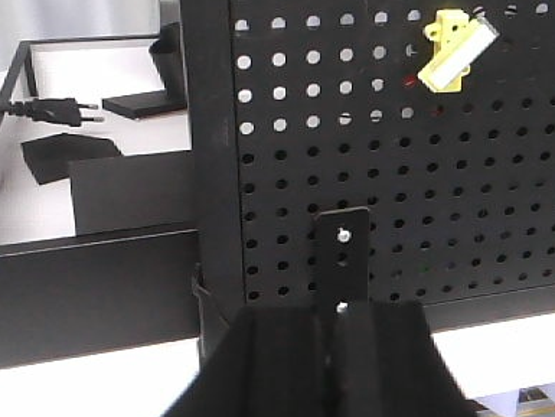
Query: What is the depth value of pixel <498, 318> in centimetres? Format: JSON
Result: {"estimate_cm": 41.7}
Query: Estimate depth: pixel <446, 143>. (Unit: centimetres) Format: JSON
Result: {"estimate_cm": 34.9}
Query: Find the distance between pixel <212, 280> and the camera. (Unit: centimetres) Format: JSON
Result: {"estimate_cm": 36.2}
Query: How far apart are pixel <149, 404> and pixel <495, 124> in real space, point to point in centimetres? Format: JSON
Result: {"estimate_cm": 22.8}
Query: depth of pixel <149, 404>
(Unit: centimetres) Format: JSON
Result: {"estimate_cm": 37.9}
